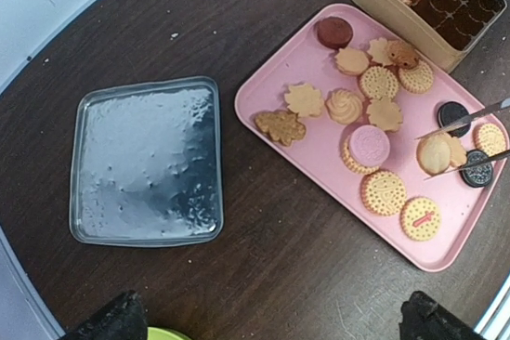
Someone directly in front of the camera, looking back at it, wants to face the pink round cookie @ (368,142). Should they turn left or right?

Left.

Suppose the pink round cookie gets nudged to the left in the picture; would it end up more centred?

Yes.

